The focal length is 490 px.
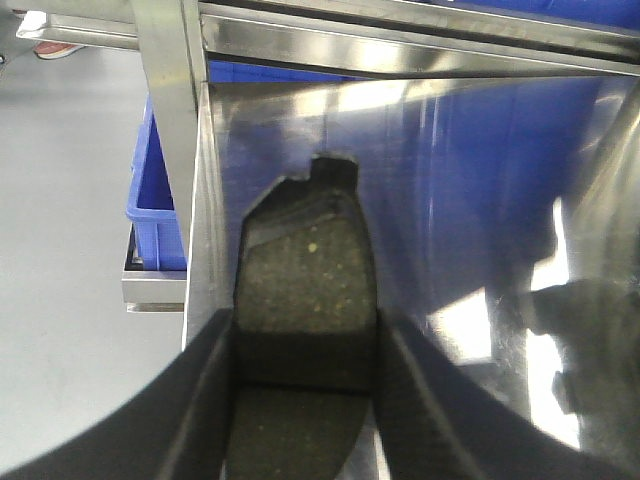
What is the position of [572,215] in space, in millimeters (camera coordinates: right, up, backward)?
(229, 1, -432)

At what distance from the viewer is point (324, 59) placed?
555mm

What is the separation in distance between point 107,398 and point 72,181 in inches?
35.64

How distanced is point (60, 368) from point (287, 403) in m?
1.380

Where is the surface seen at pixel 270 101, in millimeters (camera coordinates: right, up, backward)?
(-41, 125, -533)

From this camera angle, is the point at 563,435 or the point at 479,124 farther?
the point at 479,124

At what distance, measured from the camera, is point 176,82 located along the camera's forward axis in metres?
0.538

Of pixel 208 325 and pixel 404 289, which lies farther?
pixel 404 289

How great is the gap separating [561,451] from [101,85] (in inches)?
98.94

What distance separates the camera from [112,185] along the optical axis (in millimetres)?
1799

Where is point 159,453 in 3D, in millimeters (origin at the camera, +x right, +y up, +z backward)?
(-19, -30, -64)

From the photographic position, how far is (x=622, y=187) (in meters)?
0.466

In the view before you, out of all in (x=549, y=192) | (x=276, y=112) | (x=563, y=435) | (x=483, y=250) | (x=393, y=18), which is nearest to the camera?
(x=563, y=435)

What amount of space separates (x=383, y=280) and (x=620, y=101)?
1.328ft

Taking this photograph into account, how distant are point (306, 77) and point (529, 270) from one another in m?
0.326

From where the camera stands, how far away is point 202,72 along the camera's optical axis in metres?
0.541

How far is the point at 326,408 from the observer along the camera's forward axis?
0.115m

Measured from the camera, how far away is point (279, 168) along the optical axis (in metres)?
0.455

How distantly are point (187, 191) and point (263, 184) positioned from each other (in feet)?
0.793

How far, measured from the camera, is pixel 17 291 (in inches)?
56.85

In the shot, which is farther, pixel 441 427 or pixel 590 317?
pixel 590 317

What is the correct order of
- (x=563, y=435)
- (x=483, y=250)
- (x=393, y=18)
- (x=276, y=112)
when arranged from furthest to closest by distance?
1. (x=393, y=18)
2. (x=276, y=112)
3. (x=483, y=250)
4. (x=563, y=435)

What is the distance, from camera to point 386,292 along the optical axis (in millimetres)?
357
